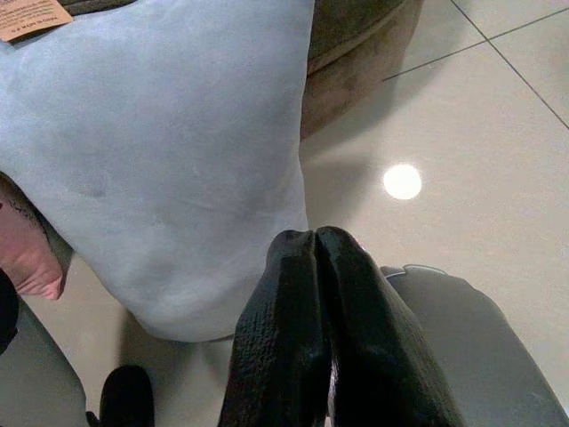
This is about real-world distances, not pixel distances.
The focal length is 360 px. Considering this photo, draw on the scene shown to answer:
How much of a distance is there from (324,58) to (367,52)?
70 millimetres

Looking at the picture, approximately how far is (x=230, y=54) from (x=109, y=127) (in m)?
0.083

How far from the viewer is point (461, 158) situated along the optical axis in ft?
1.886

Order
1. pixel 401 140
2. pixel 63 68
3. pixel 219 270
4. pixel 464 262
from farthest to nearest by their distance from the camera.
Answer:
pixel 401 140 > pixel 464 262 > pixel 219 270 > pixel 63 68

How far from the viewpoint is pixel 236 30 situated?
20.8 cm

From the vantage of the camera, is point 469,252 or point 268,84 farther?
point 469,252

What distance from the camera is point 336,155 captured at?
60.8 centimetres

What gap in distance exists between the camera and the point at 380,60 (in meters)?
0.485

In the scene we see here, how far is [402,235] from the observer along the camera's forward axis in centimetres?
54.2

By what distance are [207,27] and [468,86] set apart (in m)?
0.561

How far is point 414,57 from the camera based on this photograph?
0.656 m

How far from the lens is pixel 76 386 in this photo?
360mm

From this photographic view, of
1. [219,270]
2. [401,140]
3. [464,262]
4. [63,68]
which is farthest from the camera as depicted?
[401,140]

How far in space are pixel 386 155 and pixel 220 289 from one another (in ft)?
1.253

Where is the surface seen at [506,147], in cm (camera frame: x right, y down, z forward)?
(35.4, -10.0, 57.2)

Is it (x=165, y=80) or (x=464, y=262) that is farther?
(x=464, y=262)

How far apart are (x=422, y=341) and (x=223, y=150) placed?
0.630 feet

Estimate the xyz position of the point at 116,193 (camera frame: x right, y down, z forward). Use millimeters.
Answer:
(-111, -11, 240)

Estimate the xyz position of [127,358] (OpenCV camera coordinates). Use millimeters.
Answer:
(-225, 215, 522)

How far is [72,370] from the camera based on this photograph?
1.202 feet

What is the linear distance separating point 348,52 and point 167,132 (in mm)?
283

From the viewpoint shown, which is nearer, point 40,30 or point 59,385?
point 40,30

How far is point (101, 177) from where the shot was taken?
0.232m
